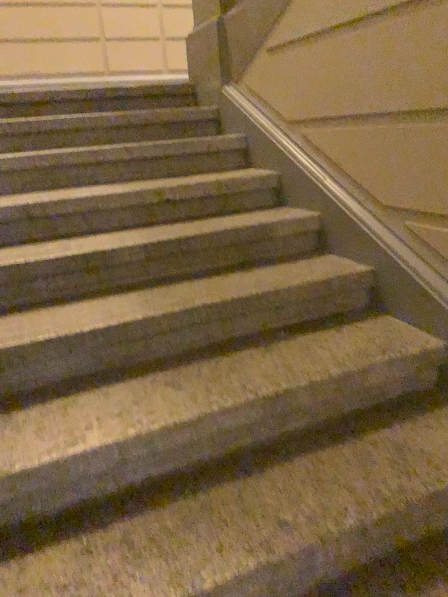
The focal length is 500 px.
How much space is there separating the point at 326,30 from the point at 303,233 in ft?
2.45

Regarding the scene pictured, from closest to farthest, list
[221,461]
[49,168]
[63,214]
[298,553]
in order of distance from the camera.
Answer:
[298,553], [221,461], [63,214], [49,168]

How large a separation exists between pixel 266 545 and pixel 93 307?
31.8 inches

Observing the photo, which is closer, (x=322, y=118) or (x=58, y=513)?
(x=58, y=513)

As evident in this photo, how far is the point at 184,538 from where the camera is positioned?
3.36 feet

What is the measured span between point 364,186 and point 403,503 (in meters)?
1.07

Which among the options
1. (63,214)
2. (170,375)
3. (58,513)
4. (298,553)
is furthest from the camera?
(63,214)

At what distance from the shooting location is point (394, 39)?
1.52 m

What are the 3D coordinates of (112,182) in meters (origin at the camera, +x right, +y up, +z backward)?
(-0.49, 0.49, -2.21)

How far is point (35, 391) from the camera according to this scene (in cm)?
133

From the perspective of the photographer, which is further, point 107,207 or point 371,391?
point 107,207

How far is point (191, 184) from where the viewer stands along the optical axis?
2.14 m

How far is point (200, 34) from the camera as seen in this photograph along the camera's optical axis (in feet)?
9.34

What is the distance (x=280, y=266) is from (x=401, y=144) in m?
0.55

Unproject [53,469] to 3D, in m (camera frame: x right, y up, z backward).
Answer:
(-0.38, -0.40, -1.12)

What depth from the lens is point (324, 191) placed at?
1.93 meters

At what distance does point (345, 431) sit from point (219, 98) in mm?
1950

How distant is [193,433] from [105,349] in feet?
1.25

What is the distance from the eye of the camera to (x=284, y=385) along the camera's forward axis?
52.3 inches

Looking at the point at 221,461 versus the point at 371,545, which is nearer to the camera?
the point at 371,545

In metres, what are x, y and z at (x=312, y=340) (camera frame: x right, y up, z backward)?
(0.27, -0.15, -1.51)

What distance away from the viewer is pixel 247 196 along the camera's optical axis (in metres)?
2.24

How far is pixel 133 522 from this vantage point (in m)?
1.06
